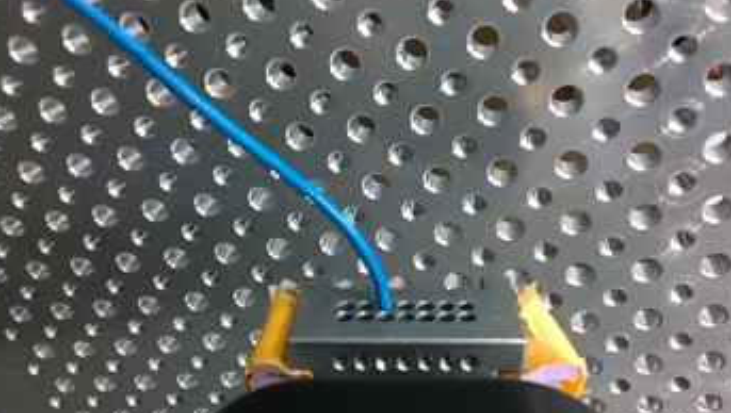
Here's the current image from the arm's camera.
Query: which of the connector seen at (x=408, y=324) and the table seen at (x=631, y=162) does the camera see from farther away
Result: table
Query: which of the surface at (x=687, y=324) and the surface at (x=160, y=275) does the camera see from farther away
Result: surface at (x=160, y=275)
Query: which of the surface at (x=75, y=118) and the surface at (x=612, y=28) does the camera see from farther away
Result: surface at (x=75, y=118)
